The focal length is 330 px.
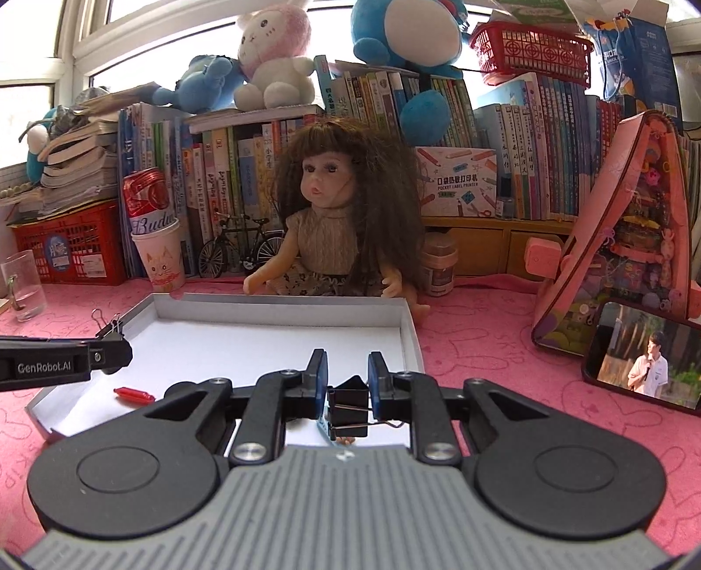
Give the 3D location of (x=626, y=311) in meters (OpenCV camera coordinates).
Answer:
(0.249, 0.028, 0.210)

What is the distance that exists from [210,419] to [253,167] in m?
0.467

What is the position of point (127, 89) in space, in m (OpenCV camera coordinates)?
(-0.382, -0.331, 0.401)

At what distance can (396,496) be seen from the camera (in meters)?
0.045

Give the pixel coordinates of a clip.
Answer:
(348,410)

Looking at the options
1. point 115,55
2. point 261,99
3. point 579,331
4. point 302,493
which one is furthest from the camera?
point 115,55

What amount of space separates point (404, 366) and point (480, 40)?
20.67 inches

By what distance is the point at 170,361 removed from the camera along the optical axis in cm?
28.0

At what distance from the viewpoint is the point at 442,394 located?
83mm

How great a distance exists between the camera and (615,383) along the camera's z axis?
211mm

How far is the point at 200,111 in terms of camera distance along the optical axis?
46.1 cm

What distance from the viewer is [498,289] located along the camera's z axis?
16.66 inches

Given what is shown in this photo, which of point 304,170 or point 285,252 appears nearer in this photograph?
point 304,170

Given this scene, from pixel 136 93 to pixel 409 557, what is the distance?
2.097ft

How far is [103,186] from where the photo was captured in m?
0.410

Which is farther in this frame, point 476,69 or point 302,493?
point 476,69

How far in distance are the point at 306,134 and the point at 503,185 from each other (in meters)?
0.280

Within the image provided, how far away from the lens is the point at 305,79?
0.446 m
